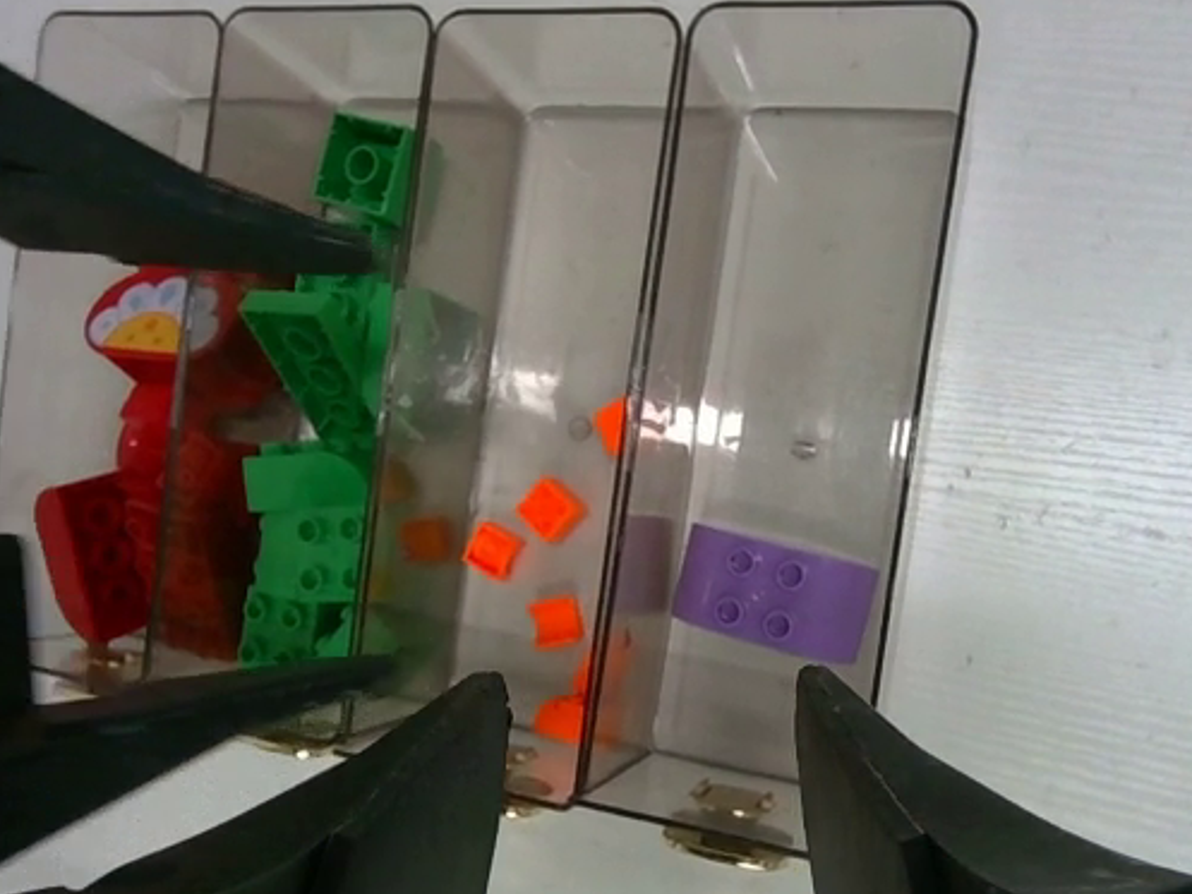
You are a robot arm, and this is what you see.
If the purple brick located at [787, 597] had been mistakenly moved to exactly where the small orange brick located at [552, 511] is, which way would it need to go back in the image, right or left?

right

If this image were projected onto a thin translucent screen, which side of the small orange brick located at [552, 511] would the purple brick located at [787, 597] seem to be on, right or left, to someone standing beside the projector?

right

